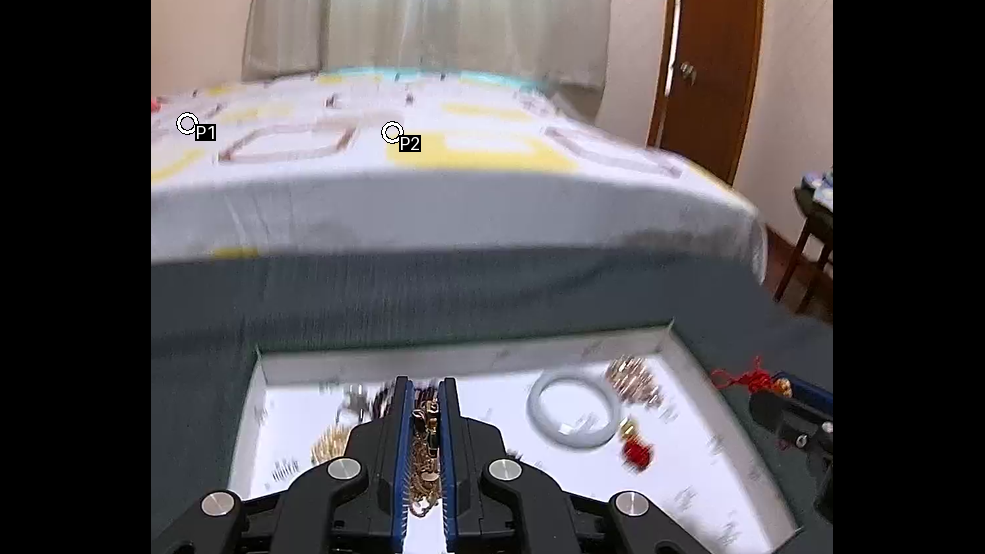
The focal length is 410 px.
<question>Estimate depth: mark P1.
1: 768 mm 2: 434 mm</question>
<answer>1</answer>
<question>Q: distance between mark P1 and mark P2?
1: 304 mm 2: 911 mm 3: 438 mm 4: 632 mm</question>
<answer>4</answer>
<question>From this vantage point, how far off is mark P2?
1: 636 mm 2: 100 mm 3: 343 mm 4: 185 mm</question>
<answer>1</answer>
